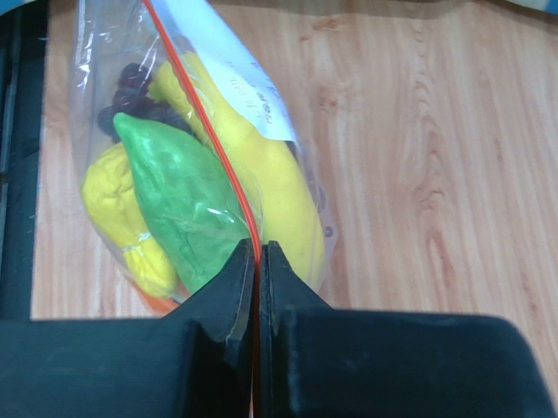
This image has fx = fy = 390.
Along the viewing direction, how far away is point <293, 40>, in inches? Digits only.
15.8
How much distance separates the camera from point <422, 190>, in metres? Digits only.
0.380
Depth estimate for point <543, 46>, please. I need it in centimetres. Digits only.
43.5
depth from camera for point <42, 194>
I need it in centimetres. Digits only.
33.6
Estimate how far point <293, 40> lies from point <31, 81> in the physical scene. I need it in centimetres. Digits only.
26.4
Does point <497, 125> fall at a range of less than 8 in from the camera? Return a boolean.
false
